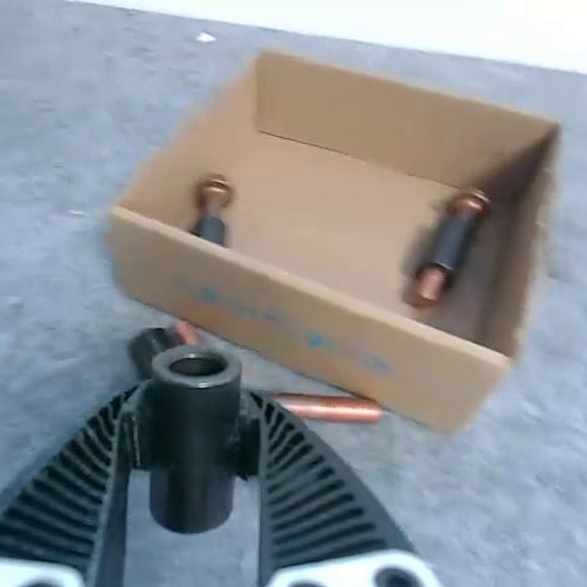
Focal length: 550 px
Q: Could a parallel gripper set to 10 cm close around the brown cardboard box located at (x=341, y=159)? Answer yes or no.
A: No
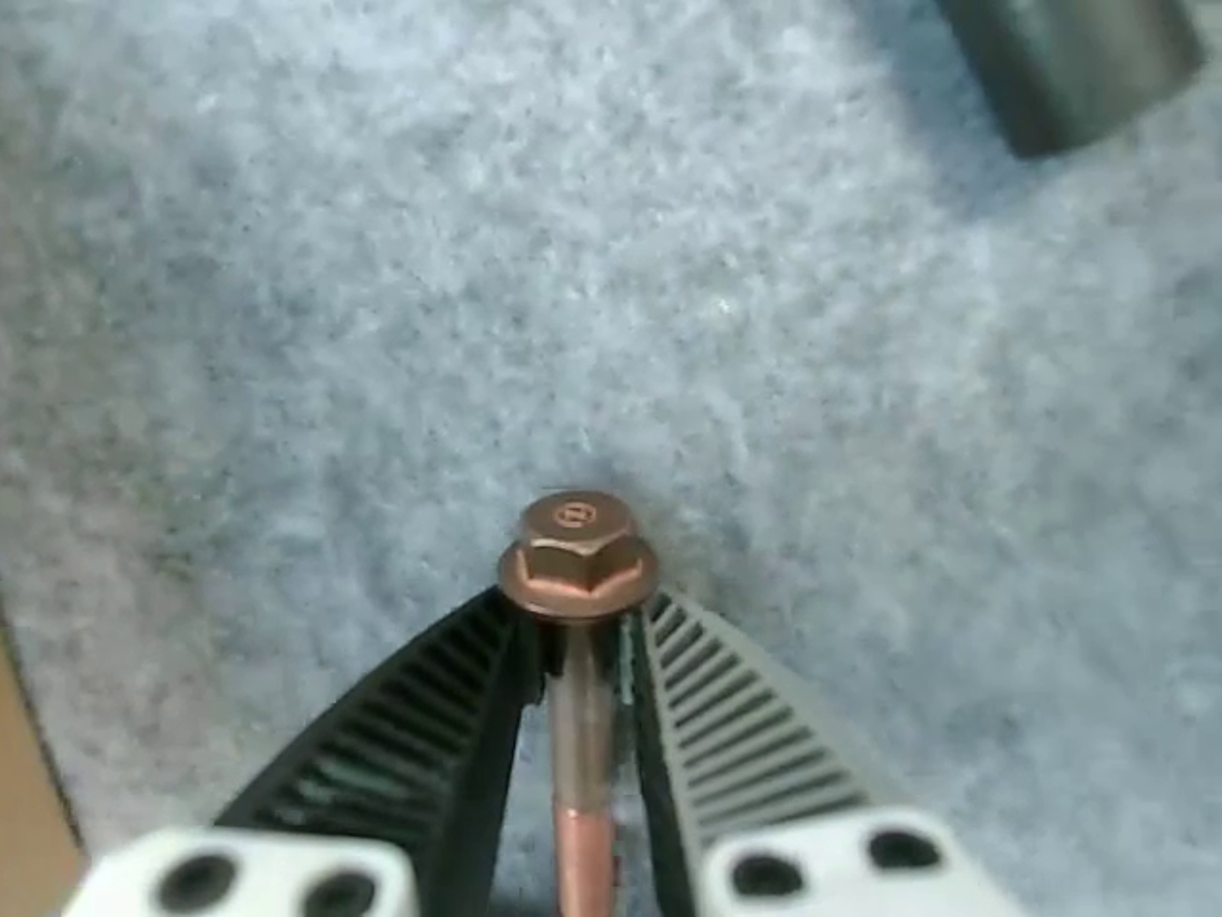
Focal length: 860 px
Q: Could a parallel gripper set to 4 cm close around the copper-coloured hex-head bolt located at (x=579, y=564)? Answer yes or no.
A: Yes
